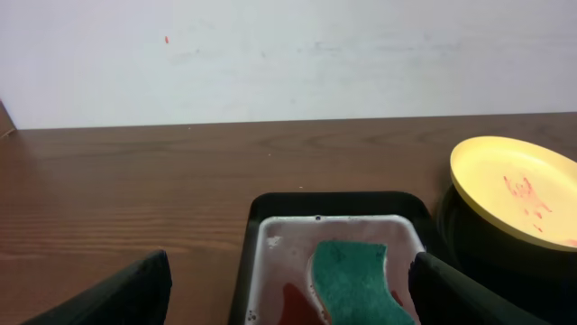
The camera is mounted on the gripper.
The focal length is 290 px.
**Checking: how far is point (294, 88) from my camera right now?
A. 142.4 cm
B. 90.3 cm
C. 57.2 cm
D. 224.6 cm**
C. 57.2 cm

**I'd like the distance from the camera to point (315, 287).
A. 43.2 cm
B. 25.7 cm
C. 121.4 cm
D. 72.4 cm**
B. 25.7 cm

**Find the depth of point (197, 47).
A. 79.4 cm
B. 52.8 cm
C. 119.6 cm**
B. 52.8 cm

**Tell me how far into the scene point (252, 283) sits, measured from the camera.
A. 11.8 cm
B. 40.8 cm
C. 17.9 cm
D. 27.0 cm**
D. 27.0 cm

